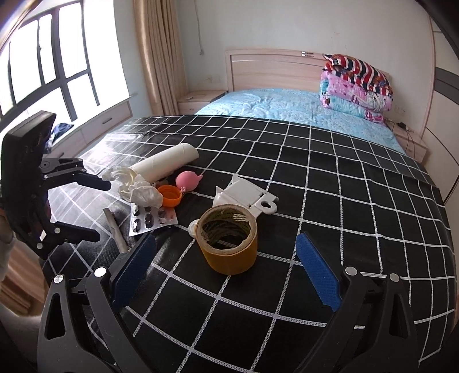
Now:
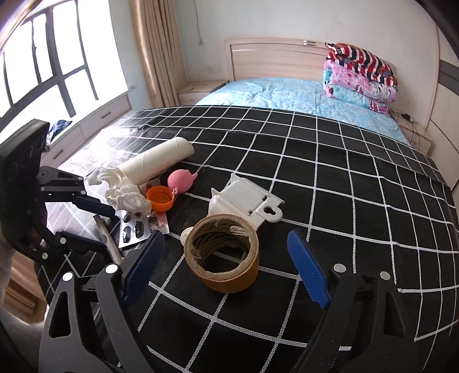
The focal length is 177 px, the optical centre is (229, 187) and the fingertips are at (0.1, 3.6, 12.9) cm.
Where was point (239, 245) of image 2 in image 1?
[239, 234]
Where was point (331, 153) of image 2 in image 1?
[322, 158]
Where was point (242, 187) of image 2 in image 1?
[242, 186]
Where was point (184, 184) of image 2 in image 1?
[190, 184]
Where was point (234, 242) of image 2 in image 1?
[235, 231]
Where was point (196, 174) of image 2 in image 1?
[201, 175]
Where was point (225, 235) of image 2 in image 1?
[228, 224]
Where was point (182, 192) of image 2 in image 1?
[188, 190]
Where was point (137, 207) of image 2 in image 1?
[149, 200]
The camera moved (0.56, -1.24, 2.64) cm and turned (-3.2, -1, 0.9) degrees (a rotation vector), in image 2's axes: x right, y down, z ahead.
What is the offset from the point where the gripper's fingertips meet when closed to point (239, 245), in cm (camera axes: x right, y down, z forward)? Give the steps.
Same point in image 1: (239, 234)
Lens distortion: small
Corrected for the turn = (239, 234) rotated by (3.2, 1, -0.9) degrees = (243, 223)
Disparity in y = 223 − 245 = -22 px
Pixels from centre = 223 − 187 = 36 px
Depth = (focal length × move down − pixels from centre × move ahead) ÷ disparity = (177 × (-1.24) − 36 × 2.64) ÷ (-22) = (-219.48 − 95.04) ÷ (-22) = -314.52 ÷ (-22) = 14.3 cm
Right of the camera ≈ 0.9 cm
Down from the camera ≈ 4.9 cm
Offset = (right, down, depth) − fingertips = (0.9, 4.9, 14.3) − (0.1, 3.6, 12.9) = (0.8, 1.3, 1.4) cm
Between the fingers? maybe
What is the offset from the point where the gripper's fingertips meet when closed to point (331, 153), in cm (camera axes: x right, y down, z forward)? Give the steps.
Same point in image 1: (322, 158)
Lens distortion: too large to triangulate
Depth by eye ≈ 22.2 cm
Right of the camera ≈ 14.7 cm
Down from the camera ≈ -5.0 cm
Offset = (right, down, depth) − fingertips = (14.7, -5.0, 22.2) − (0.1, 3.6, 12.9) = (14.6, -8.6, 9.3) cm
Between the fingers? no
